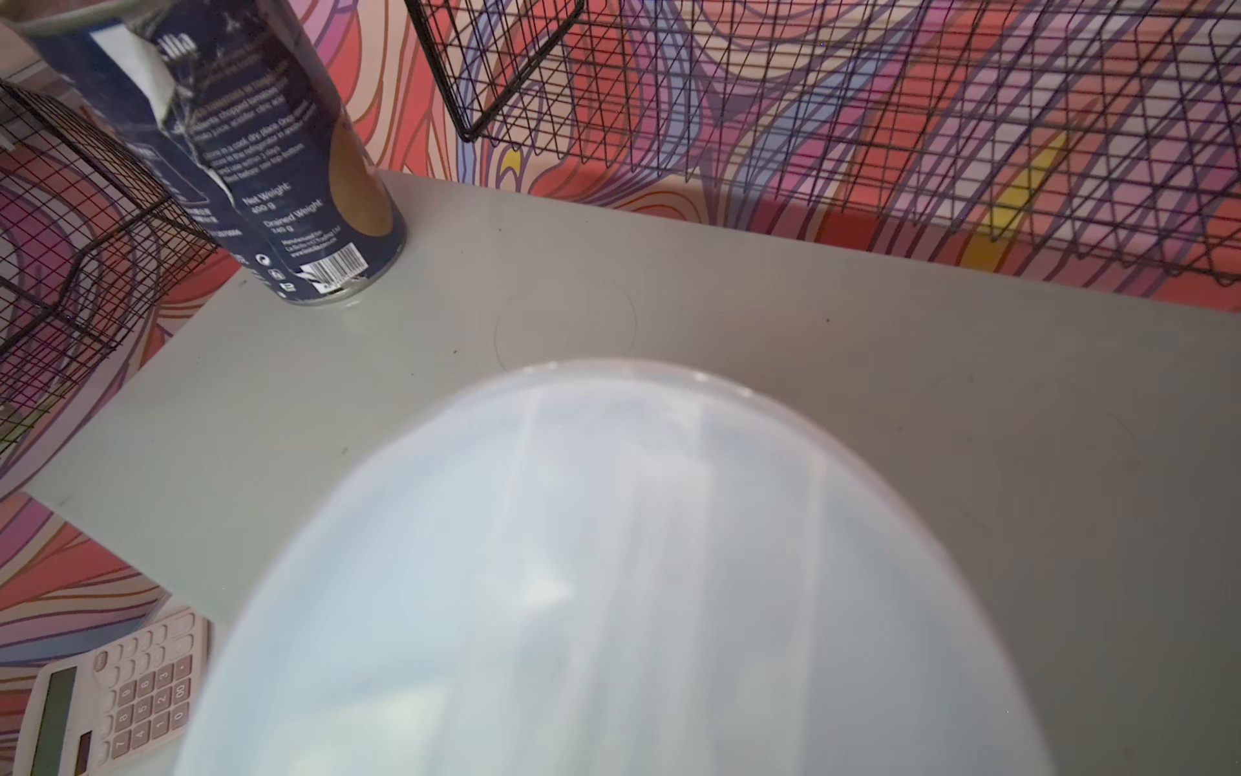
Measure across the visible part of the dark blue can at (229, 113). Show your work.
Physical span ≈ 7.1 cm
Edge pixels: (160, 178), (308, 40)
Span in pixels = √((308 − 160)² + (178 − 40)²) = 202 px
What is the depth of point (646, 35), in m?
0.330
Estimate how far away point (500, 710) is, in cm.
6.7
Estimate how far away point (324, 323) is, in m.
0.202
